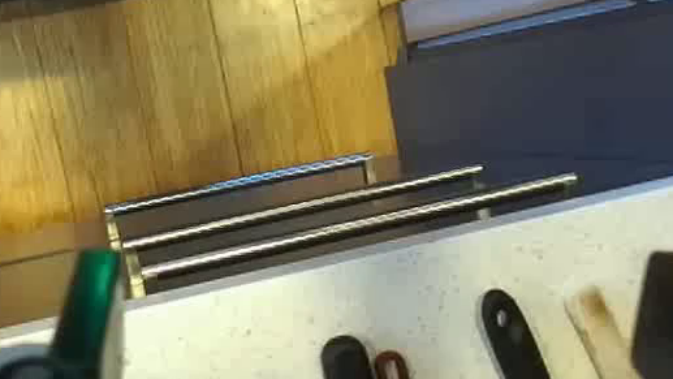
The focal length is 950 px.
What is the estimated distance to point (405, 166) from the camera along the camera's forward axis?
1.635 metres

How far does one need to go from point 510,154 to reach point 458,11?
26.5 centimetres

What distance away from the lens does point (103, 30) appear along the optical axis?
59.49 inches

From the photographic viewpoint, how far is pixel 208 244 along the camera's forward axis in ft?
2.768

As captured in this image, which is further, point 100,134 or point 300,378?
point 100,134

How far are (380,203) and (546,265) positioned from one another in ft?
1.187

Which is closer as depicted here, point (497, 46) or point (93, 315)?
point (93, 315)

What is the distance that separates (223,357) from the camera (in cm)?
60.2

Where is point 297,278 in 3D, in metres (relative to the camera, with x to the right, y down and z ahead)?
(-0.026, 0.057, 0.615)

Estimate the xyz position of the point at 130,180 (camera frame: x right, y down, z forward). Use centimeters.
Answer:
(-33.6, -1.5, 152.9)

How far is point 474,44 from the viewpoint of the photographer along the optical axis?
135.6 cm

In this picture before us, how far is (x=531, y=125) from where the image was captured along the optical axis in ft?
3.955

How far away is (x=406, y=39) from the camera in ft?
5.324

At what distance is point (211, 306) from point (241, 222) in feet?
1.014

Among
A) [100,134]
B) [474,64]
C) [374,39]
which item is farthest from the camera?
[374,39]

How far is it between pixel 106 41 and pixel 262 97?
274 mm

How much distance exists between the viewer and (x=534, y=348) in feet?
2.121

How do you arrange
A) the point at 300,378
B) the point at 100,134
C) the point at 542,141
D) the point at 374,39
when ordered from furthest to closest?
the point at 374,39
the point at 100,134
the point at 542,141
the point at 300,378

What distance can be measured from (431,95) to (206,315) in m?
0.945

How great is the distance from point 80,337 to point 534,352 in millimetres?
549

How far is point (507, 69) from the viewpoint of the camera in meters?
1.258

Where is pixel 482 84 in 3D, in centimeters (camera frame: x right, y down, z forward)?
(19.1, -14.2, 132.6)
